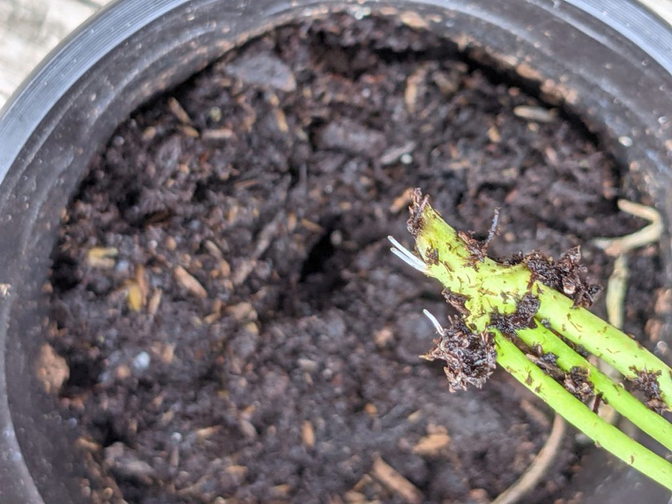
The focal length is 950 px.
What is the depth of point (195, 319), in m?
0.23
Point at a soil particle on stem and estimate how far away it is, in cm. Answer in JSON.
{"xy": [564, 275], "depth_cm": 20.3}
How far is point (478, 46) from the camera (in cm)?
22.5
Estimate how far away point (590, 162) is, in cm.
22.9
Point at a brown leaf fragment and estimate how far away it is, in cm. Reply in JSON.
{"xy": [52, 369], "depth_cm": 21.6}
